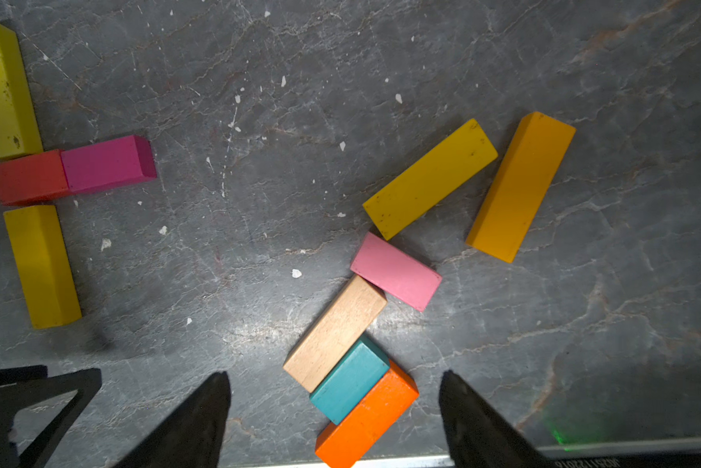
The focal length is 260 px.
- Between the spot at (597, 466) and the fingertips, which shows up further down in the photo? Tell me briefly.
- The spot at (597, 466) is further down in the photo.
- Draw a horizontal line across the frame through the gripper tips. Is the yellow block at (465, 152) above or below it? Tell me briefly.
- In the frame, the yellow block at (465, 152) is above the gripper tips.
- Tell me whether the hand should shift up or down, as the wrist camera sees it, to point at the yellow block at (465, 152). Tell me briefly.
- Up, in the camera frame.
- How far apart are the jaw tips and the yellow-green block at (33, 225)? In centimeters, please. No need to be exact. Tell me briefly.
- 27 centimeters from the fingertips.
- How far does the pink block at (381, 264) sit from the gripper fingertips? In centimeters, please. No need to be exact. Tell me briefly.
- 10 centimeters from the fingertips.
